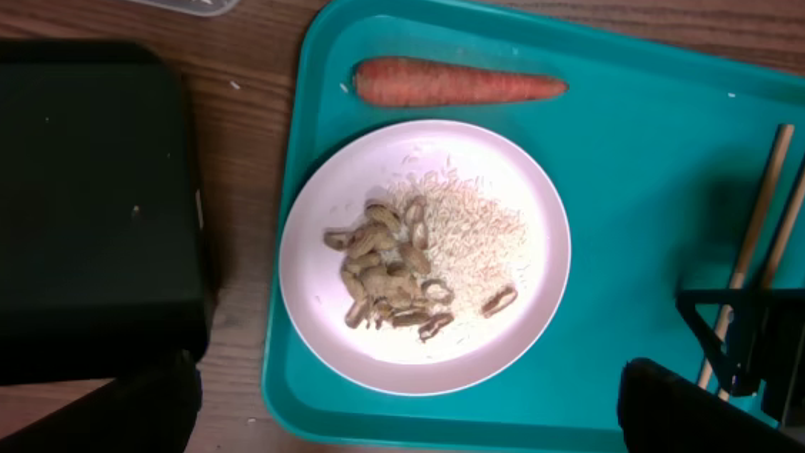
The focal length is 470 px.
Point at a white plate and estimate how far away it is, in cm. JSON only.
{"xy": [414, 147], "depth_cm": 28.5}
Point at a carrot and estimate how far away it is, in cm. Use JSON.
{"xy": [396, 80], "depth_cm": 25.6}
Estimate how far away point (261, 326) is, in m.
0.315
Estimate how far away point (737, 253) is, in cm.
34.5
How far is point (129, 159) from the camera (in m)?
0.274
